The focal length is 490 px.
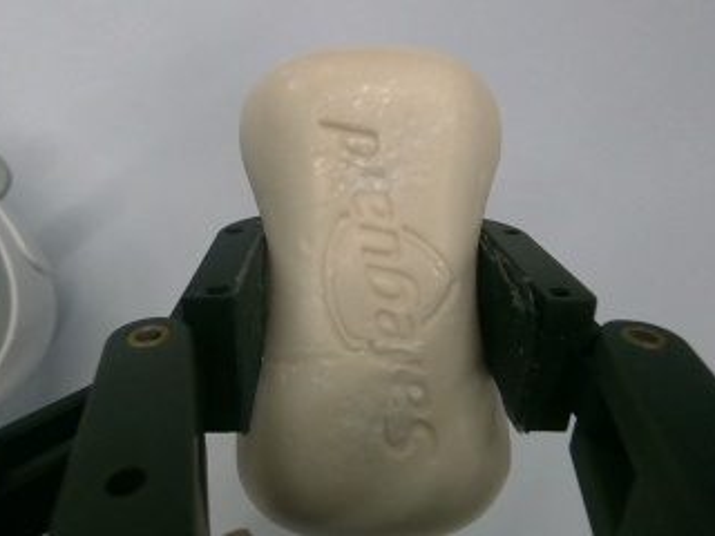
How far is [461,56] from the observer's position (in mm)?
241

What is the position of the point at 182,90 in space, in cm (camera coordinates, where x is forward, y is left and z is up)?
(22.7, 8.4, 8.5)

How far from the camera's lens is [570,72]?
0.243m

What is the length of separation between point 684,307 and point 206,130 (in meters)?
0.230

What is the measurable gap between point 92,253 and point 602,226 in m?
0.227

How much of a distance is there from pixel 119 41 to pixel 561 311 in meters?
0.245

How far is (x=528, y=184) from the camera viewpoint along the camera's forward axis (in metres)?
0.228

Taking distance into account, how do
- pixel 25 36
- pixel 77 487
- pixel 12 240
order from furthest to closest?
pixel 25 36
pixel 12 240
pixel 77 487

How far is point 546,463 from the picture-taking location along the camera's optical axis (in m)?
0.197

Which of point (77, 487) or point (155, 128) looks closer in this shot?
point (77, 487)

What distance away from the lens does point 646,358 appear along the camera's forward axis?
0.227ft

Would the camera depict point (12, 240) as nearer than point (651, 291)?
Yes

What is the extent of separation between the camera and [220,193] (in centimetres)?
21.6

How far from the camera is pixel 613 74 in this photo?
9.62 inches

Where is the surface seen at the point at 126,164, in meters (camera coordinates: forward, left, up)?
(0.216, 0.105, 0.047)

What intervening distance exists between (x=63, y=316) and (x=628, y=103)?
27.8 cm

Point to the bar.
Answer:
(378, 302)

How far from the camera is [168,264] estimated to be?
0.677ft
